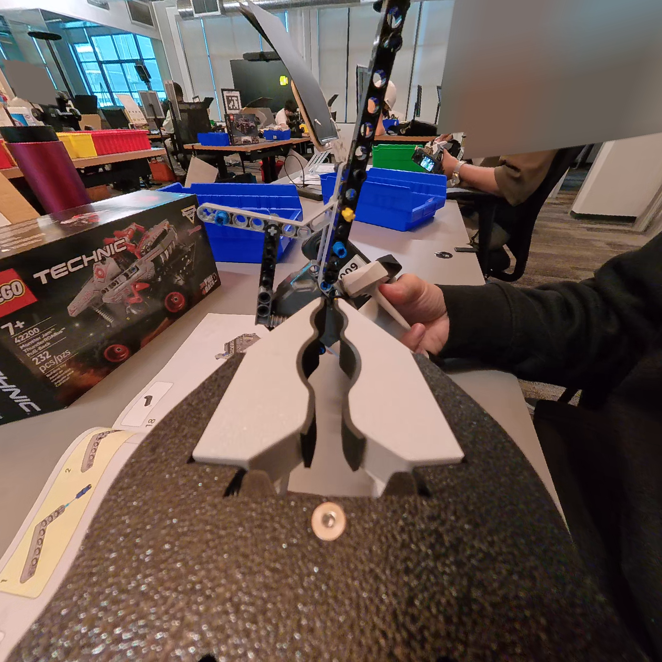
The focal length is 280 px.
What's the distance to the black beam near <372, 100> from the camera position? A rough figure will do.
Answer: 11cm
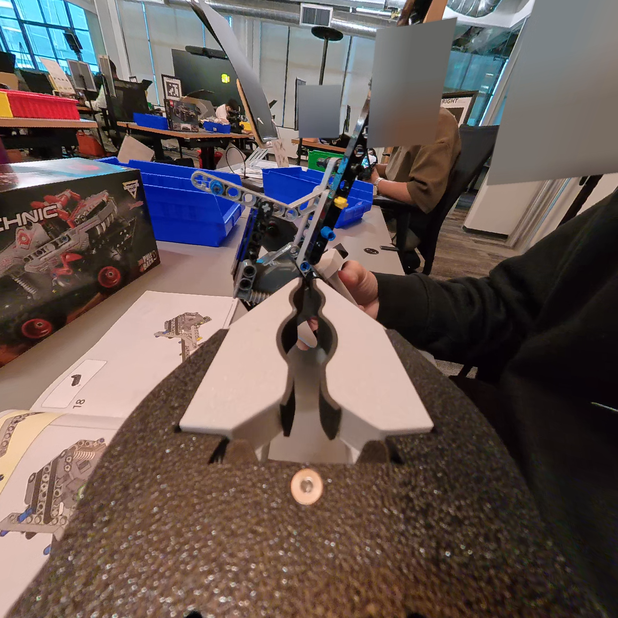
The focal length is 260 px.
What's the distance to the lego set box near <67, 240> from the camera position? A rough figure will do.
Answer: 27cm
